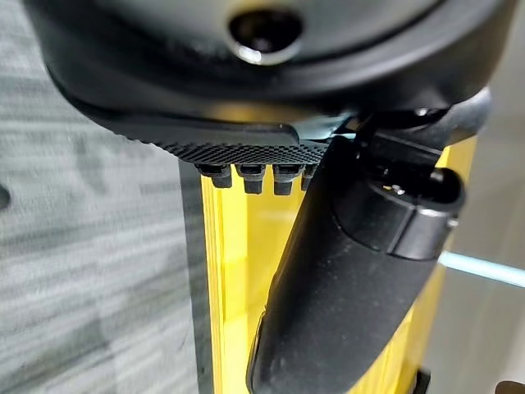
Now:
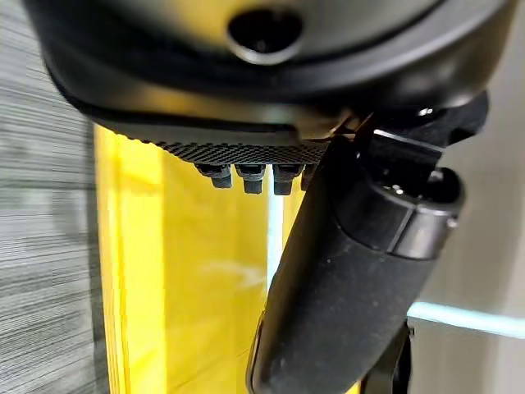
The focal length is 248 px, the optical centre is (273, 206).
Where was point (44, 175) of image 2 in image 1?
hidden
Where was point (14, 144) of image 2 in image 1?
hidden
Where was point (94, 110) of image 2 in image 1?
on the gripper
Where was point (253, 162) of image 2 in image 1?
on the gripper
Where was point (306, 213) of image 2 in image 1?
on the gripper
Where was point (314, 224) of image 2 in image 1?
on the gripper
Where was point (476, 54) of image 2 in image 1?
on the gripper
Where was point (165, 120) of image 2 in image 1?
on the gripper
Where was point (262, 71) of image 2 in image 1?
on the gripper
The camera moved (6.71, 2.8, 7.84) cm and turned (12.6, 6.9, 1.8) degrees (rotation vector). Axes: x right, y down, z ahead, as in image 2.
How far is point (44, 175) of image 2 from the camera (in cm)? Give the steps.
In image 1: hidden, so can't triangulate
Depth ≈ 49.3 cm
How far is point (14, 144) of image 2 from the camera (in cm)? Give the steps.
In image 1: hidden, so can't triangulate
Depth ≈ 45.3 cm
